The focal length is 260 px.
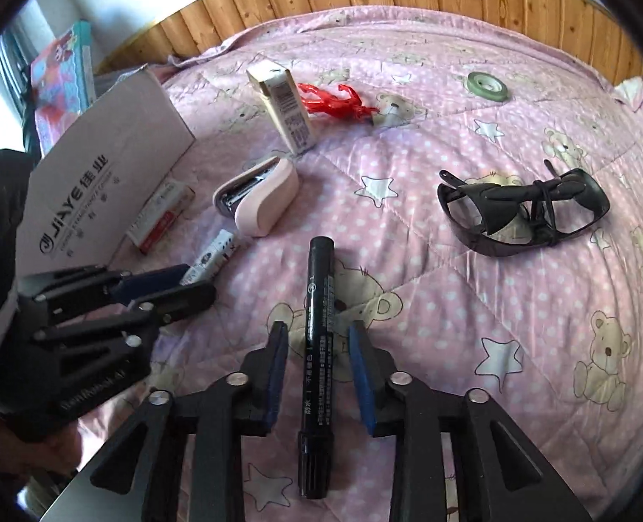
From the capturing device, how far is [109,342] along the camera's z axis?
0.253 feet

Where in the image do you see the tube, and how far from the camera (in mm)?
[215,252], 158 mm

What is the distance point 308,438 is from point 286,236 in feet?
0.381

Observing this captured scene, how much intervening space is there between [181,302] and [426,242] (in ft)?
0.456

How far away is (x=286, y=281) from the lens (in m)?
0.148

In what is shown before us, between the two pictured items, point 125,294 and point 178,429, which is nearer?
point 178,429

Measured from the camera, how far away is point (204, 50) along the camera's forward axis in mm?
507

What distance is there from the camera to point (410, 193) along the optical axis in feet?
0.519

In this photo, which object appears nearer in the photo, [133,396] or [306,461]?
[306,461]

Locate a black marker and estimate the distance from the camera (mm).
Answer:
(317, 341), 116 mm

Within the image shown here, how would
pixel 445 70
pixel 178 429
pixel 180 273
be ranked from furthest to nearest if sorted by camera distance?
pixel 445 70
pixel 180 273
pixel 178 429

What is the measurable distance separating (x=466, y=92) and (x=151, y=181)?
0.358 m

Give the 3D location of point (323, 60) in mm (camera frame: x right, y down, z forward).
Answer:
(5, -300, 307)

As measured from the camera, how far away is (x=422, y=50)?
287mm

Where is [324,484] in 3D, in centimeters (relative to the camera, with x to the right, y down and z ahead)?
(0.2, 9.9, 8.5)

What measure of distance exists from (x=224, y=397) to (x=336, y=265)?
0.095 m

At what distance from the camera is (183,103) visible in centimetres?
36.3

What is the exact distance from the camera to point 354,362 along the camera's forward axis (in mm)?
101

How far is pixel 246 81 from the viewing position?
1.085 feet
